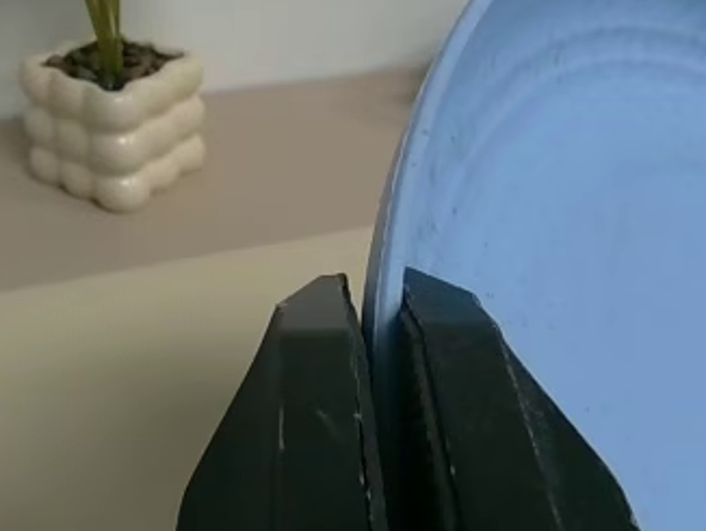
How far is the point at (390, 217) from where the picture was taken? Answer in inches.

3.7 inches

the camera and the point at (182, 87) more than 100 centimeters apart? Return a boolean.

false

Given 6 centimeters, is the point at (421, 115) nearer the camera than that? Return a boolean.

false

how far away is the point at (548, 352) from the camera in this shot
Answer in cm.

13.0 centimeters

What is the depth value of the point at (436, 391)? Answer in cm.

7.3 centimeters

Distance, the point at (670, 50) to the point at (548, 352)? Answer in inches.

2.9 inches

